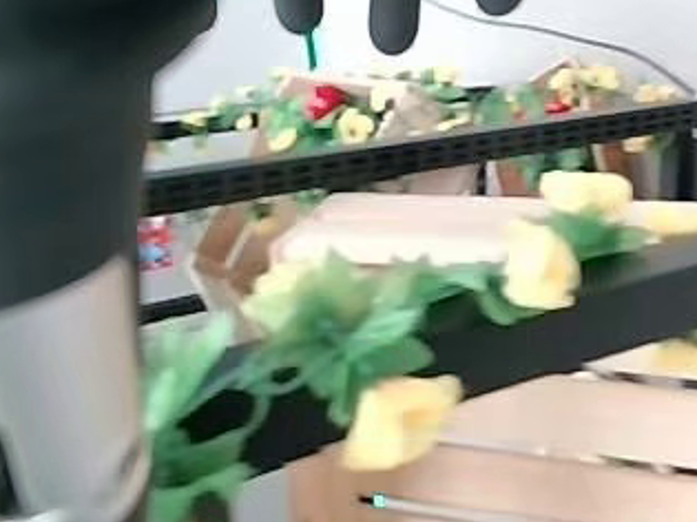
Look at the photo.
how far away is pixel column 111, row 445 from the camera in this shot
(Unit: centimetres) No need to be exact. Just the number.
9
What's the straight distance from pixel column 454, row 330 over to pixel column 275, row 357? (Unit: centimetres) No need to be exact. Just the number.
6
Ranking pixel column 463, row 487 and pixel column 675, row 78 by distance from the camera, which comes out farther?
pixel column 675, row 78
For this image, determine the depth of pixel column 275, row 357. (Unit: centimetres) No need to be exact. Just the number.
21
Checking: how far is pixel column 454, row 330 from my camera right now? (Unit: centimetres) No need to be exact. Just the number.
22
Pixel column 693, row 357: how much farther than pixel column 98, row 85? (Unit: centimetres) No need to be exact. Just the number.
26
